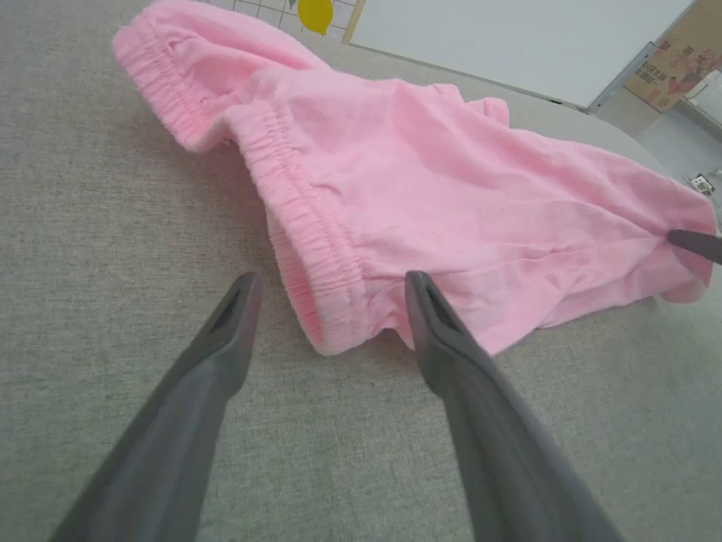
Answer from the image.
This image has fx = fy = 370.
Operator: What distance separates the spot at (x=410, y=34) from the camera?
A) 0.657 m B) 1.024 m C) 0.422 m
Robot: B
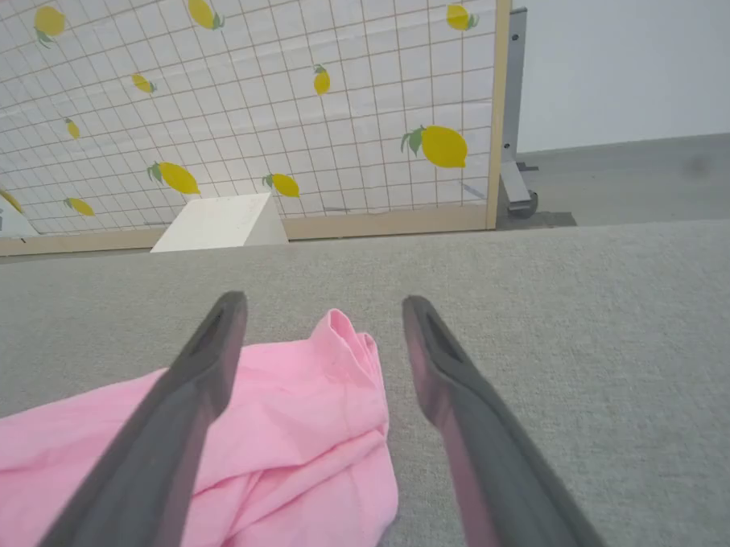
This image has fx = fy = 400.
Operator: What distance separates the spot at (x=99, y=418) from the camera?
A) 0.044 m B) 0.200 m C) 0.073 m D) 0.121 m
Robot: B
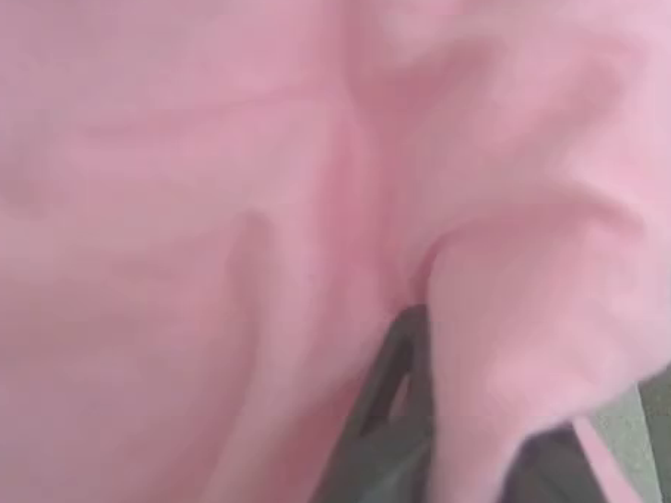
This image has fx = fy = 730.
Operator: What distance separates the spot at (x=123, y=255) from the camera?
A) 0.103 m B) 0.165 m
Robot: A
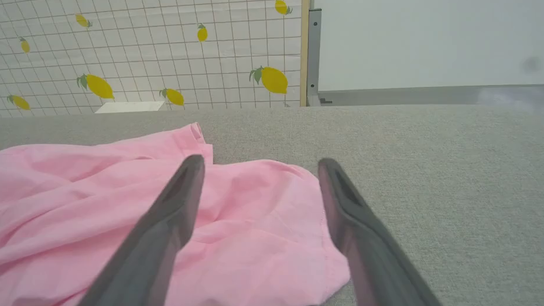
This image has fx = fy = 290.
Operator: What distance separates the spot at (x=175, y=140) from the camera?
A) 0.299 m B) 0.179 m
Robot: A
